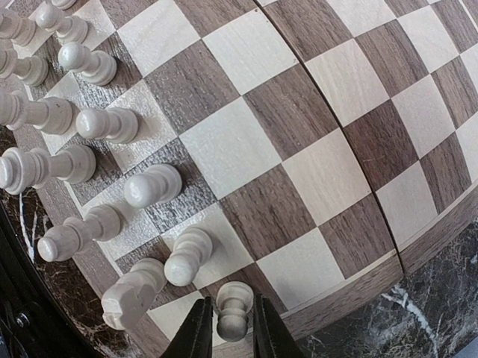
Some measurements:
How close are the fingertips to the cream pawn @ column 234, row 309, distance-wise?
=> The fingertips are 0.005 meters from the cream pawn @ column 234, row 309.
